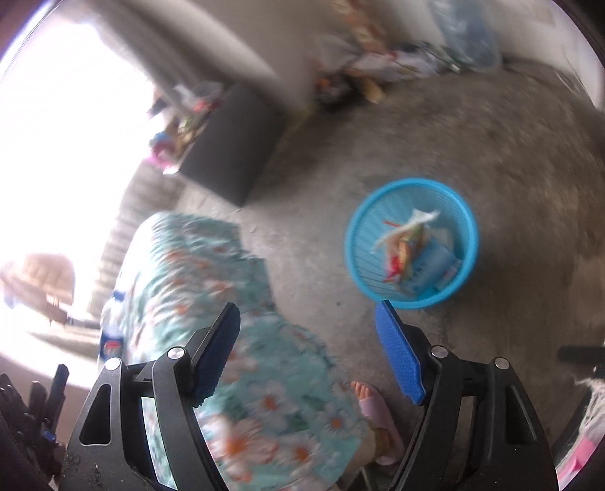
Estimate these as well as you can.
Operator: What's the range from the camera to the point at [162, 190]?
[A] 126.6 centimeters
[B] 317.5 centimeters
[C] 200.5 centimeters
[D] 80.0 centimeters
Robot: [C]
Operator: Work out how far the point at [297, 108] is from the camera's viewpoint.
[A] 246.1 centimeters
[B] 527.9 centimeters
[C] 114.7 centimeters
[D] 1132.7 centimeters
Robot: [C]
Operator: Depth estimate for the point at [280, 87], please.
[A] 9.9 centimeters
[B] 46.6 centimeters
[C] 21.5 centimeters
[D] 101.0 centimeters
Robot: [D]
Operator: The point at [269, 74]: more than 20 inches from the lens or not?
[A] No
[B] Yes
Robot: [B]
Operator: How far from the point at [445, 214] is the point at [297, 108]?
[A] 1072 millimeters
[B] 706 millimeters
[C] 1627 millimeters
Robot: [A]
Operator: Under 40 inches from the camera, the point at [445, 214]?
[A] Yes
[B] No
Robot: [A]
